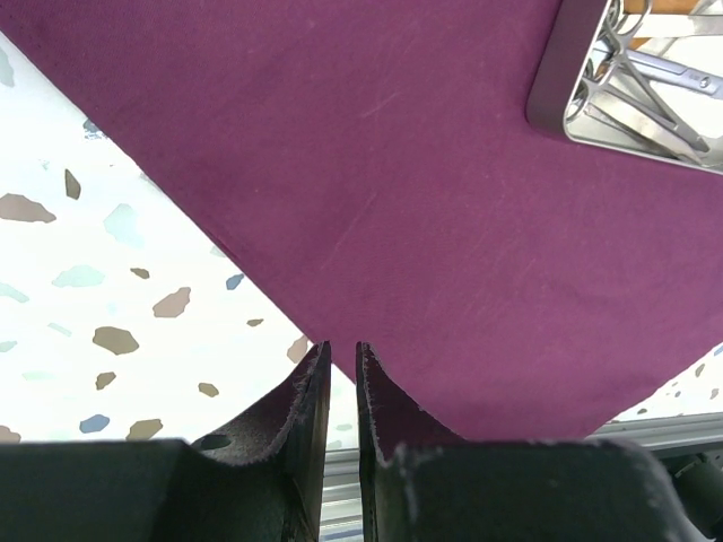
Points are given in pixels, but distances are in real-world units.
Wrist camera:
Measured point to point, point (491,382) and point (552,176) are 6.1 inches apart.
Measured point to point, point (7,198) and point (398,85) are 6.6 inches apart.
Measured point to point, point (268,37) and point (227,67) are 0.8 inches apart.
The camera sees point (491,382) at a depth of 12.7 inches.
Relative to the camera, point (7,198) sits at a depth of 6.8 inches.
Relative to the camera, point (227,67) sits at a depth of 6.8 inches.
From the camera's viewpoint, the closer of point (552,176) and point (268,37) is point (268,37).
